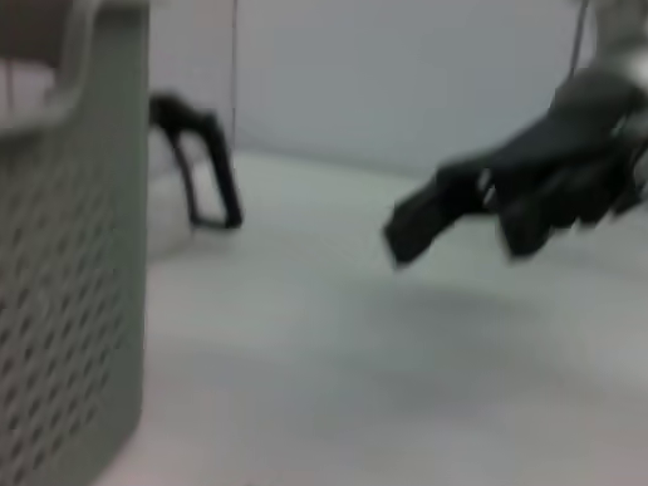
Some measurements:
Q: What distance is the spot at x=608, y=391 from the camera at?
A: approximately 41.3 cm
Q: What's the camera depth reading for the spot at x=417, y=37?
A: approximately 86.2 cm
Q: Does the spot at x=643, y=279 or the spot at x=549, y=329 sit farther from the camera?
A: the spot at x=643, y=279
Q: What's the z-distance of the spot at x=19, y=0 from the camera?
A: approximately 34.0 cm
Q: Identify the one closer to the camera: the spot at x=559, y=338 or the spot at x=153, y=87.
A: the spot at x=559, y=338
Q: Measure the straight-line distance from the spot at x=549, y=329 to the spot at x=153, y=87.
A: approximately 48.0 cm
